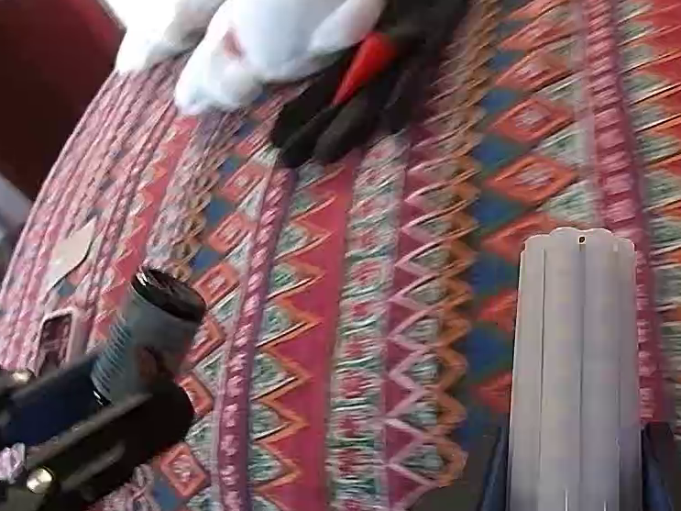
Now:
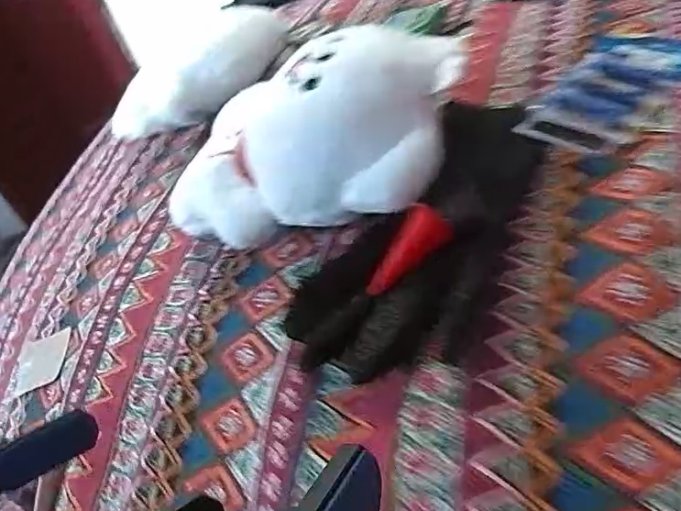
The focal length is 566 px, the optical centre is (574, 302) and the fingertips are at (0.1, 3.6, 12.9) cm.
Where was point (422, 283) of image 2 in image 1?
[372, 90]
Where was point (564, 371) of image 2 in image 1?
[480, 131]
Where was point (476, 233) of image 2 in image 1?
[414, 51]
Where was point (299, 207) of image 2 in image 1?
[278, 61]
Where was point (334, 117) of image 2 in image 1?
out of view
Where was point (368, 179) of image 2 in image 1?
[330, 25]
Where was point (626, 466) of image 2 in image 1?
[528, 185]
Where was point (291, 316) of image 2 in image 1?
[274, 135]
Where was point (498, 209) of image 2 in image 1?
[432, 38]
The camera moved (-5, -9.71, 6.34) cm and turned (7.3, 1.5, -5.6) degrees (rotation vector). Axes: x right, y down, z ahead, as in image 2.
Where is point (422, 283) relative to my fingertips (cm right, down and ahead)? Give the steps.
In image 1: (372, 90)
Lens distortion: too large to triangulate
Depth by eye ≈ 28.1 cm
Right of the camera ≈ -7.8 cm
Down from the camera ≈ -0.9 cm
From the fingertips = (right, down, depth) - fingertips = (-7.8, -0.9, 28.1) - (0.1, 3.6, 12.9) = (-7.9, -4.5, 15.2) cm
If I closed now, would that point be between the fingertips? no
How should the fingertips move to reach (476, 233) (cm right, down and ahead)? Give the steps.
In image 1: (414, 51)
Lens distortion: too large to triangulate
Depth by eye ≈ 29.7 cm
Right of the camera = (x - centre x) × depth / focal length = (476 - 574) × 29.7 / 566 = -5.1 cm
Down from the camera = (y - centre y) × depth / focal length = (233 - 302) × 29.7 / 566 = -3.6 cm
From the fingertips = (right, down, depth) - fingertips = (-5.1, -3.6, 29.7) - (0.1, 3.6, 12.9) = (-5.2, -7.2, 16.8) cm
If I closed now, would that point be between the fingertips? no
